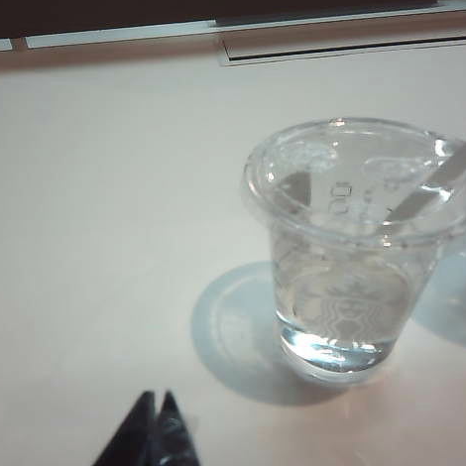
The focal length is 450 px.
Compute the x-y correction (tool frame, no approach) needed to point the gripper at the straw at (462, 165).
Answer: Shift 10cm right and 2cm up.
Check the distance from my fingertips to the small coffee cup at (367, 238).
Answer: 10cm in a straight line.
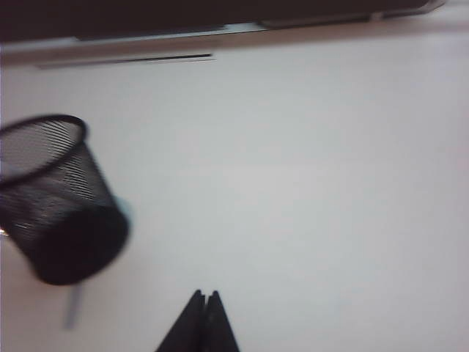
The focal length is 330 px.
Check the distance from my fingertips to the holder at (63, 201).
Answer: 18cm in a straight line.
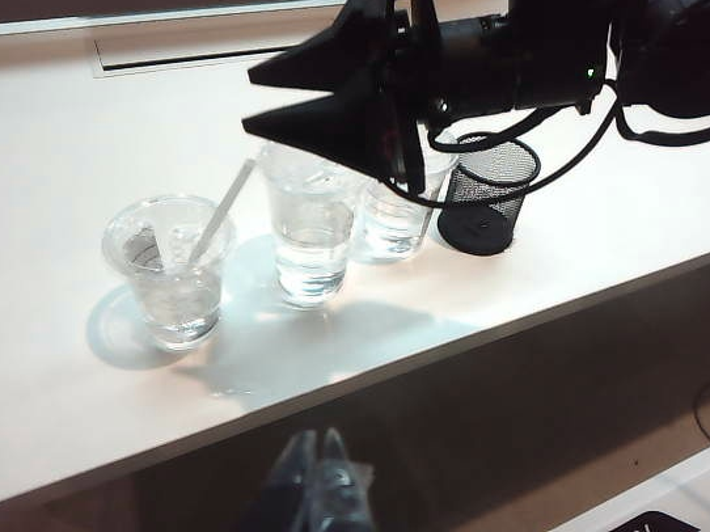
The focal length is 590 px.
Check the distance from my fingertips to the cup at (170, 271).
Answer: 36cm in a straight line.
